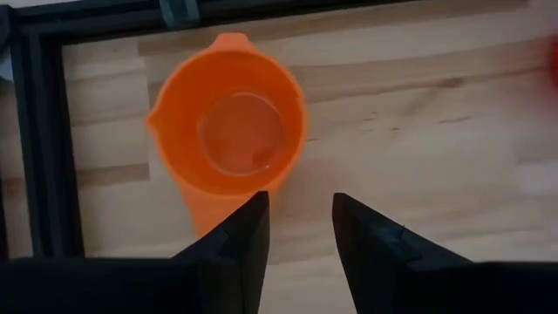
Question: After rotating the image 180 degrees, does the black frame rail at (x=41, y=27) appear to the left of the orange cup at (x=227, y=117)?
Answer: no

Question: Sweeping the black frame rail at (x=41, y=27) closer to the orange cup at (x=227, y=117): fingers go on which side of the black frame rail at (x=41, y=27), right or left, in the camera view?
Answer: left

